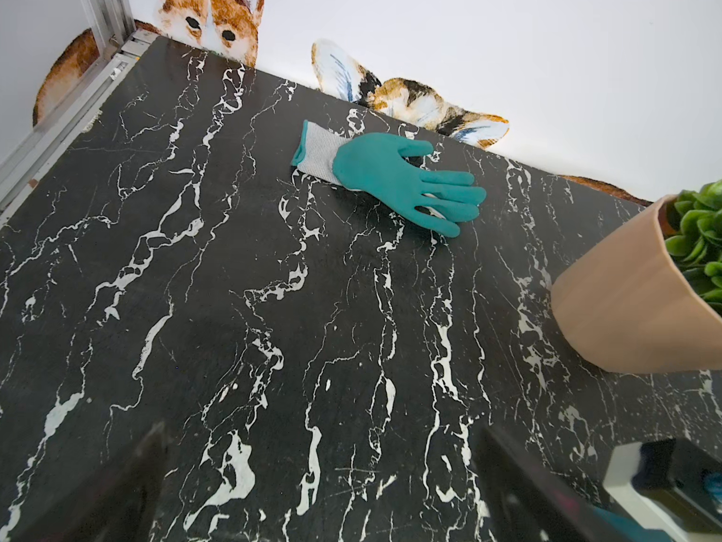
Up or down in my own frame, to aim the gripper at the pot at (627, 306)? down
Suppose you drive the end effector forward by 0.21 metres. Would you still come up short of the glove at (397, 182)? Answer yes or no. yes
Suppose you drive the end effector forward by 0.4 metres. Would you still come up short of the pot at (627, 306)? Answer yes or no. no
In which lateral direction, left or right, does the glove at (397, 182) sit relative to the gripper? right
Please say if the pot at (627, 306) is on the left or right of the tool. right
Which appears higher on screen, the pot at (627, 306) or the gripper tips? the pot at (627, 306)
